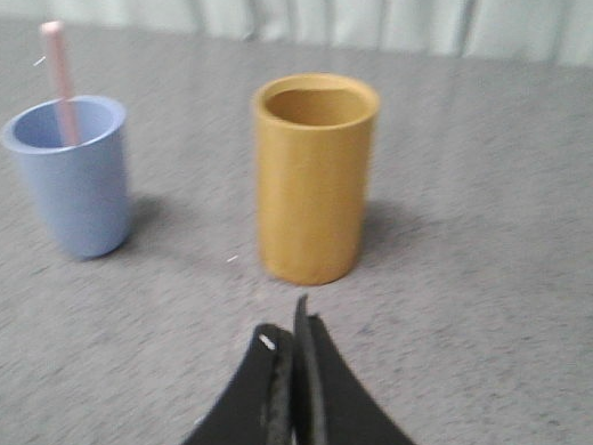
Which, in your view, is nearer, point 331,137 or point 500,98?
point 331,137

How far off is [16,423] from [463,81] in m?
0.588

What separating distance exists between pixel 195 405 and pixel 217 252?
13.7cm

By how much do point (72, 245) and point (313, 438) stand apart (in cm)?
39.1

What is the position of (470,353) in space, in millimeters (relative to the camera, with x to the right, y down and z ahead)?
(112, 84, 369)

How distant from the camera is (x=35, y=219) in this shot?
0.477m

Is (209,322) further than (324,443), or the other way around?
(209,322)

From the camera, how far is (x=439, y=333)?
0.381 metres

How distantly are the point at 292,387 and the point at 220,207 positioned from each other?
1.322ft

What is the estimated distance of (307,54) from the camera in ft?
2.469

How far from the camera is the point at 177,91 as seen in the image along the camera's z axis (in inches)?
26.30

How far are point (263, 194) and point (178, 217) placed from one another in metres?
0.129

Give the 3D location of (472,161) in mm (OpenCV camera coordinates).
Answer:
(170, -59, 549)

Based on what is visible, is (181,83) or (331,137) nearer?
(331,137)

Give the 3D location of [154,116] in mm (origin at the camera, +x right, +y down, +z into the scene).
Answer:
(-158, -118, 621)

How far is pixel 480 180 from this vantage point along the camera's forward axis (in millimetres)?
523

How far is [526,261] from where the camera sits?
1.432ft

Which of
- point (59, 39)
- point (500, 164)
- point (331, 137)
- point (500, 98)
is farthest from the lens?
point (500, 98)

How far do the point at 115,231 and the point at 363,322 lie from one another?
201 mm

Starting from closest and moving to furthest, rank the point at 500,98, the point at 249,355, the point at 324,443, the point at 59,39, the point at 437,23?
the point at 324,443
the point at 249,355
the point at 59,39
the point at 500,98
the point at 437,23

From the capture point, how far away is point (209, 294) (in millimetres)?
408

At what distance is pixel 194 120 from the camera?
0.616 metres

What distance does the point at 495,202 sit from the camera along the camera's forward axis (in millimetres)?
497
